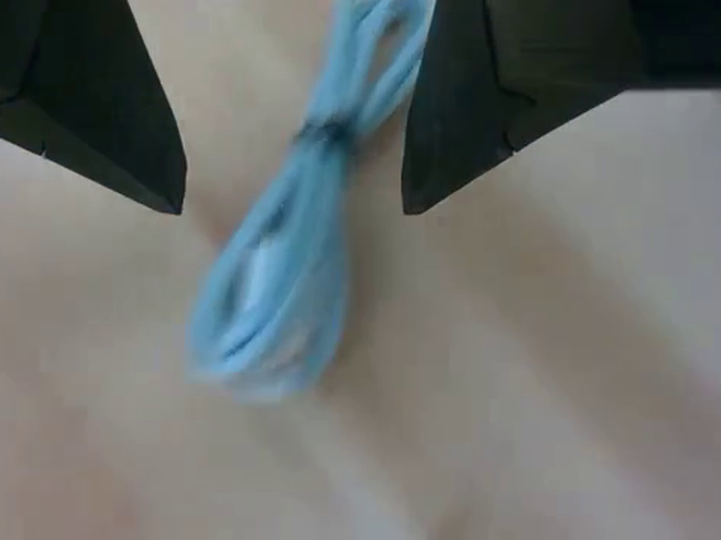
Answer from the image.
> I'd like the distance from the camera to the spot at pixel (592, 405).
Approx. 118 mm.
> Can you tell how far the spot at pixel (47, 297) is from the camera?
Approx. 105 mm.
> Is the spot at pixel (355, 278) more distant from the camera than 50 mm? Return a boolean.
True
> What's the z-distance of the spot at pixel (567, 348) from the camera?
Approx. 121 mm.
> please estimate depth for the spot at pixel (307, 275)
Approx. 107 mm.
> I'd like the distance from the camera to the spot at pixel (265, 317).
Approx. 103 mm.
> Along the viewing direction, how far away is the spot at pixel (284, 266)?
Approx. 106 mm.
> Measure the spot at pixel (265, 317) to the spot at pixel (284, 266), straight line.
Approx. 12 mm.
